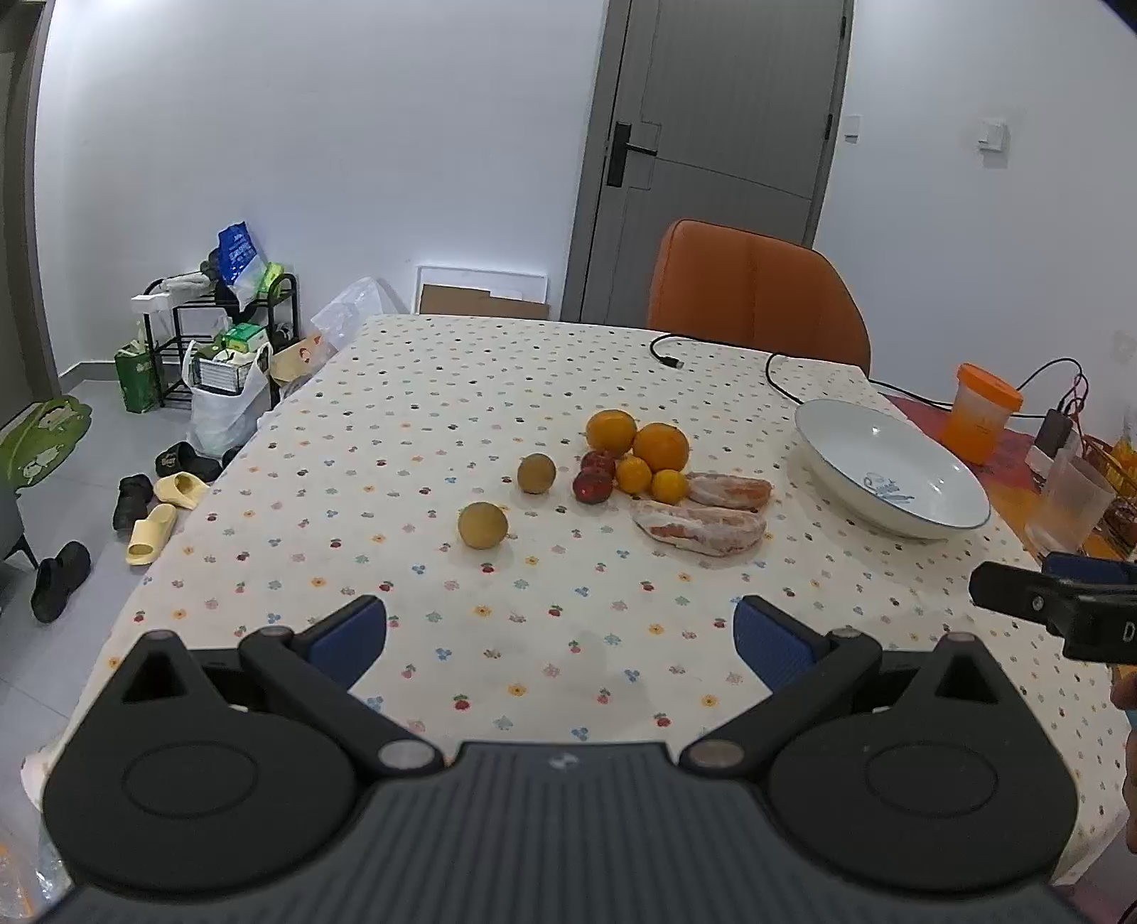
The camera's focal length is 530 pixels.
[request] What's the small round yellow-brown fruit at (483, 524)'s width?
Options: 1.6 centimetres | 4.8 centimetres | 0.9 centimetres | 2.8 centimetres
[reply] 2.8 centimetres
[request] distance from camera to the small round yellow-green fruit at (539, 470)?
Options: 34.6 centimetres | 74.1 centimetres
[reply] 34.6 centimetres
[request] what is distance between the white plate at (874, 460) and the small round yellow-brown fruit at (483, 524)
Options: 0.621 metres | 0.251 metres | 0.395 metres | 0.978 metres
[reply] 0.395 metres
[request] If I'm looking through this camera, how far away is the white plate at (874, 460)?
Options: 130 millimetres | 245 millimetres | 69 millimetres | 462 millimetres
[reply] 462 millimetres
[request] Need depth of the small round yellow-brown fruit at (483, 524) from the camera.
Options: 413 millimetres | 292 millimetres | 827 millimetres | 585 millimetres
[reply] 292 millimetres
